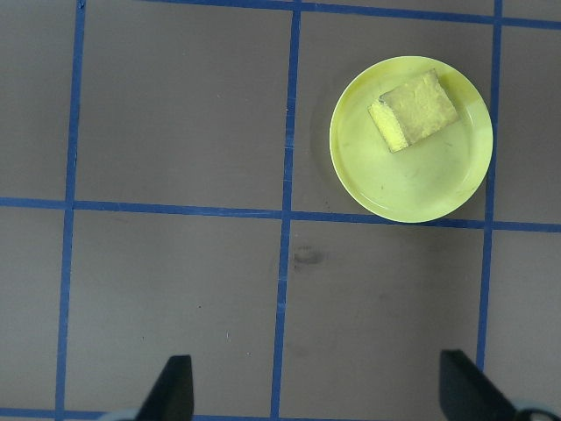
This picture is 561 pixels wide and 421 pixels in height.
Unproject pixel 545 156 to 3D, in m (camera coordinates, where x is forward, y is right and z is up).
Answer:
(0.475, 0.307, 0.063)

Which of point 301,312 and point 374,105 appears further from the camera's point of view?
point 301,312

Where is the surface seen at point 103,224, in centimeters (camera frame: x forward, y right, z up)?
(45.6, -20.3, -1.7)

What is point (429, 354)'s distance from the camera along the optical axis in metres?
0.47

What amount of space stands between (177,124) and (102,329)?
0.810ft

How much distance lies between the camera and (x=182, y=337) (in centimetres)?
46.2

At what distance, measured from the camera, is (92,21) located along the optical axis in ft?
1.48

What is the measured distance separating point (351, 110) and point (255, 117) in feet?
0.36

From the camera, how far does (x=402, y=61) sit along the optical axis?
0.45m

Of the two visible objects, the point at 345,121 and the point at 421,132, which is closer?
the point at 421,132

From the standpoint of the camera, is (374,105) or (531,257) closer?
(374,105)

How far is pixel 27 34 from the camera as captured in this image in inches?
17.66

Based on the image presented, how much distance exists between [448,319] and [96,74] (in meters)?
0.49

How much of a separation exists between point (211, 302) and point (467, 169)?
1.084ft

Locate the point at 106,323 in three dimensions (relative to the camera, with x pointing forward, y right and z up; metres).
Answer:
(0.458, -0.201, -0.128)

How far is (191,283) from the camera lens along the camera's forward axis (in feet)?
1.51

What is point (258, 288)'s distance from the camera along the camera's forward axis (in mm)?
464

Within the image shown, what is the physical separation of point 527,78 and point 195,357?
50.2cm

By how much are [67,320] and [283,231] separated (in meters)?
0.26

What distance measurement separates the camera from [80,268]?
456 millimetres

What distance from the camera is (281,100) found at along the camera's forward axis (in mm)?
461
